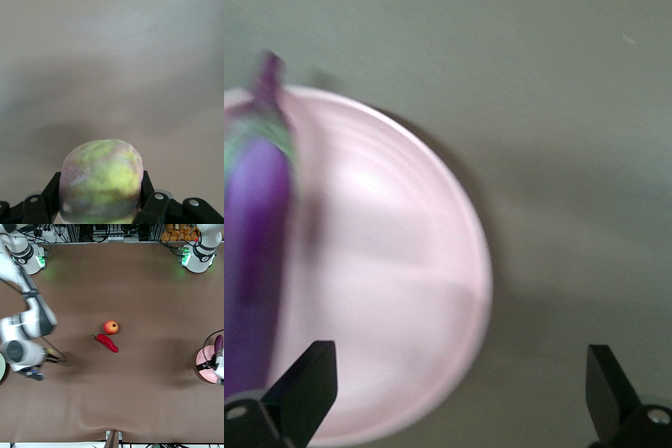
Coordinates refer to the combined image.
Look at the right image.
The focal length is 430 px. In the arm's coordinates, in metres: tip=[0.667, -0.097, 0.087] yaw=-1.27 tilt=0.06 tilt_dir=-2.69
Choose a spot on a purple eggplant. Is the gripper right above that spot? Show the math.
Purple eggplant: at (243, 258)
Where the gripper would land: (468, 304)
Offset right in the picture ~ -0.099 m
Offset up in the picture ~ 0.037 m
Picture right, in the arm's axes = (cos(yaw), sin(yaw)) = (cos(-1.27), sin(-1.27)) = (0.296, -0.955)
Picture up, in the arm's axes = (-sin(yaw), cos(yaw)) = (0.955, 0.296)
Move = offset right * picture right + offset up * picture up = -0.099 * (0.296, -0.955) + 0.037 * (0.955, 0.296) = (0.006, 0.105) m
Goal = tip + move = (0.667, -0.097) + (0.006, 0.105) = (0.673, 0.008) m
Length of the move = sqrt(0.006**2 + 0.105**2) = 0.105 m
Lined up (within 0.02 m)? 0.105 >= 0.02, so no
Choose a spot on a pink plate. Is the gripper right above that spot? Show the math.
Pink plate: at (385, 270)
Where the gripper would land: (468, 304)
Offset right in the picture ~ -0.047 m
Offset up in the picture ~ 0.016 m
Picture right, in the arm's axes = (cos(yaw), sin(yaw)) = (cos(-1.27), sin(-1.27)) = (0.296, -0.955)
Picture up, in the arm's axes = (-sin(yaw), cos(yaw)) = (0.955, 0.296)
Move = offset right * picture right + offset up * picture up = -0.047 * (0.296, -0.955) + 0.016 * (0.955, 0.296) = (0.001, 0.050) m
Goal = tip + move = (0.667, -0.097) + (0.001, 0.050) = (0.668, -0.047) m
Length of the move = sqrt(0.001**2 + 0.050**2) = 0.050 m
Lined up (within 0.02 m)? 0.050 >= 0.02, so no
